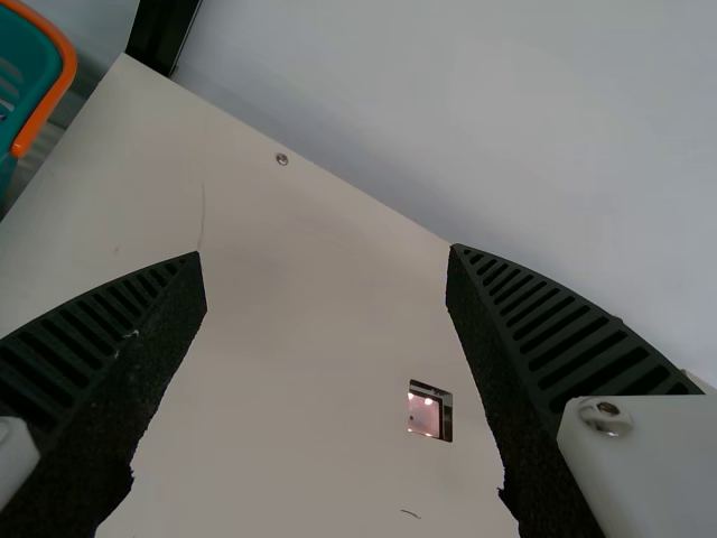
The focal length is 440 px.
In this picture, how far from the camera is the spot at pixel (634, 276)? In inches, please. 25.8 in
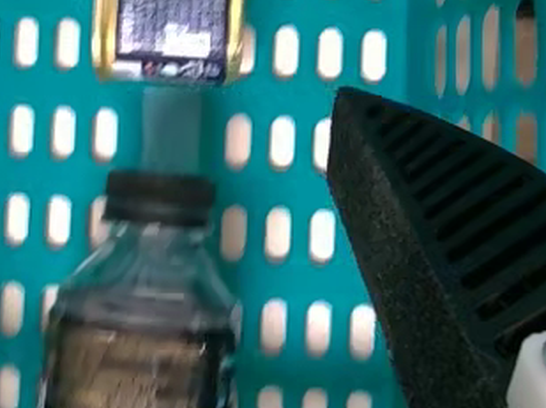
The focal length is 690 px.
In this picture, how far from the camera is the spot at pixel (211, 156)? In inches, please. 11.1 in
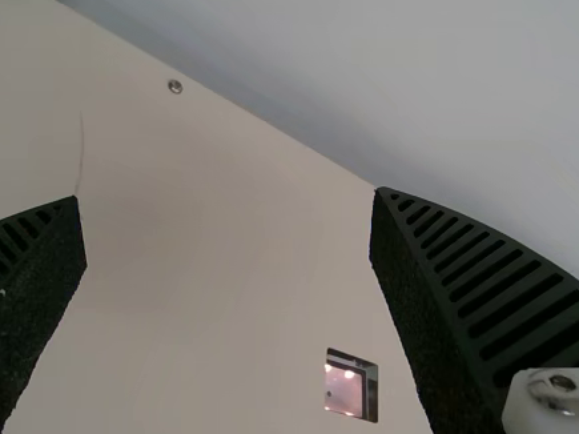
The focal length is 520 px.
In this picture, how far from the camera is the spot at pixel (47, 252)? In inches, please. 4.4 in
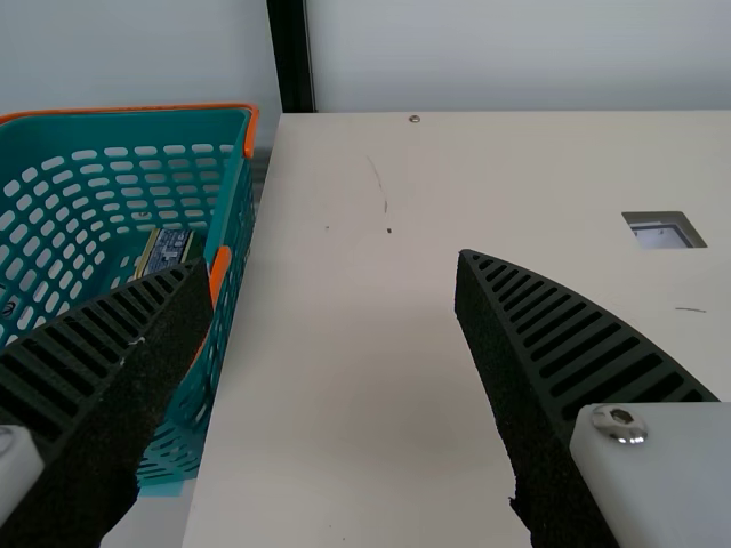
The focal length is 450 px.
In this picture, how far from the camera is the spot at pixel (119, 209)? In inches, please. 22.4 in
